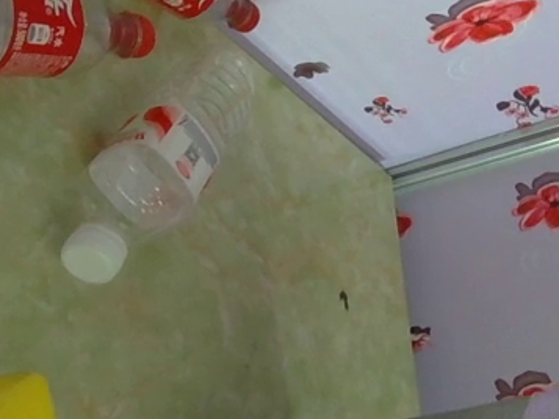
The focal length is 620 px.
(1) What depth does the camera see point x=166, y=349 at? Measure in centimeters.
Solution: 43.4 centimeters or so.
(2) Please tell me the depth of point x=35, y=24 as seen from the camera. Measure in centimeters.
Solution: Approximately 32.4 centimeters.
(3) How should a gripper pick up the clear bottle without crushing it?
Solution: Close gently around its middle with light force, since thin plastic dents easily.
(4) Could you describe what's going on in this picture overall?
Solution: Several plastic bottles with red on their labels are on a mottled green surface, with a clear one near the left and others partly cut off at the top. White panels decorated with red flowers border the surface on the right. Something yellow pokes in at the lower left corner.
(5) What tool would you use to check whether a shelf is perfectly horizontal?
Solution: A spirit level
(6) What's the range from the camera to the red-labelled bottle at x=22, y=11? Measure in centimeters.
Solution: The depth is 31.7 centimeters.
(7) What's the as-the-crow-flies distance from point x=35, y=24 to the red-labelled bottle at x=22, y=11? Measure in centimeters.
Solution: It comes to 0.9 centimeters.
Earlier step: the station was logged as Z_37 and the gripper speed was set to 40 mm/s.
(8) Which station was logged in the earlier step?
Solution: The station was logged as Z_37.
